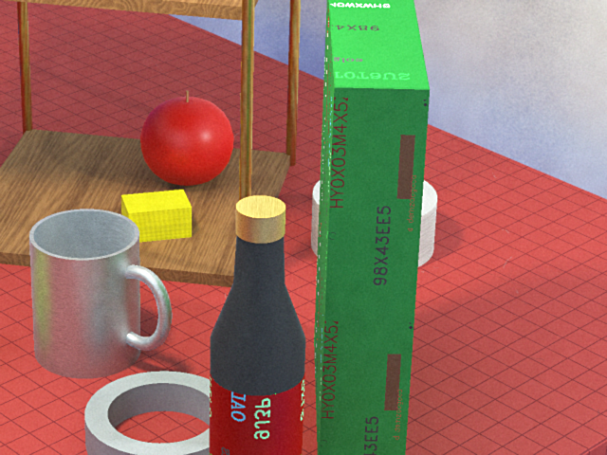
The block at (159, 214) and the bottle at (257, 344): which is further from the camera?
block
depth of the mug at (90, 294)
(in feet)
4.4
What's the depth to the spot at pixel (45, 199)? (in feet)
5.2
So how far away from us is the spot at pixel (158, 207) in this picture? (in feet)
5.0
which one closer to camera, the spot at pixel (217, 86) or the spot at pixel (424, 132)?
spot at pixel (424, 132)
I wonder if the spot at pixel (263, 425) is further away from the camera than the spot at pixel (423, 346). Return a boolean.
false
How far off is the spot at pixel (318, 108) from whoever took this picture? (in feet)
5.9
